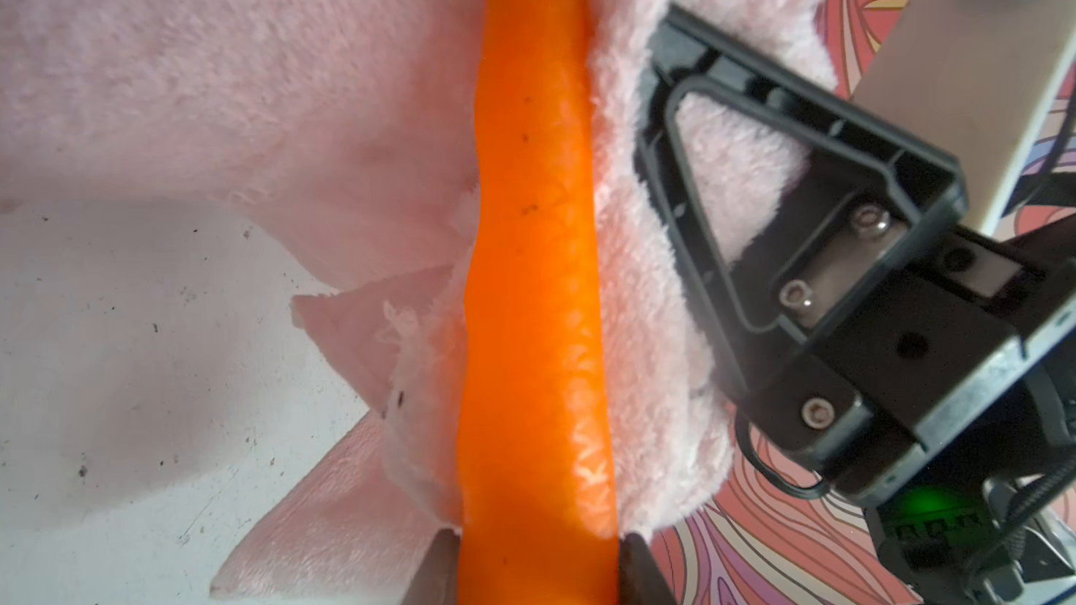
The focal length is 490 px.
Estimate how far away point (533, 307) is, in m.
0.082
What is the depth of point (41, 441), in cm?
19.9
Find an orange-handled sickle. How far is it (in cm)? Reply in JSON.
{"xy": [538, 561], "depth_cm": 7.7}
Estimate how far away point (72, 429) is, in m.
0.209
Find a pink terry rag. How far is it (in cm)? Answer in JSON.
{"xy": [231, 52], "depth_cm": 8.2}
